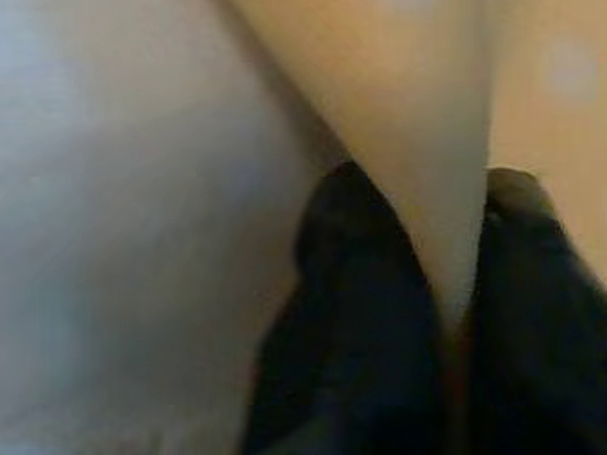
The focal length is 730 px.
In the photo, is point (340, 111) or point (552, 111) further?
point (552, 111)

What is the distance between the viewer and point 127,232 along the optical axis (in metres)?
0.09

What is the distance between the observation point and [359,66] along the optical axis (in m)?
0.07

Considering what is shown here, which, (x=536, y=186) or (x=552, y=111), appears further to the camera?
(x=552, y=111)

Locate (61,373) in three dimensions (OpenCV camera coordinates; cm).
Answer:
(-2.7, 1.6, 8.6)

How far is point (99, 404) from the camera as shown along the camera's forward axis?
0.09 m

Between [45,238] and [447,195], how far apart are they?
45mm

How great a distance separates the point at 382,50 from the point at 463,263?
2.1 cm

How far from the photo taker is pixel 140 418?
0.09 m

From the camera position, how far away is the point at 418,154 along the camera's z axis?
6.5 cm

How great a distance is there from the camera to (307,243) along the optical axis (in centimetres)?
7.4

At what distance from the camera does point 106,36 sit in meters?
0.08

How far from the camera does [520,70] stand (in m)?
0.10

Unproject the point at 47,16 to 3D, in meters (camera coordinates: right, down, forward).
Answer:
(-0.028, -0.023, 0.081)

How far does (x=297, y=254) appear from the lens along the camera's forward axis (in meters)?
0.08

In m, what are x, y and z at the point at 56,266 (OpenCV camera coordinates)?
(-0.027, 0.004, 0.083)

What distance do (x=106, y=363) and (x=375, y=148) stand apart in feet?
0.14

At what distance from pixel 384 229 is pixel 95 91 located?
0.124 feet
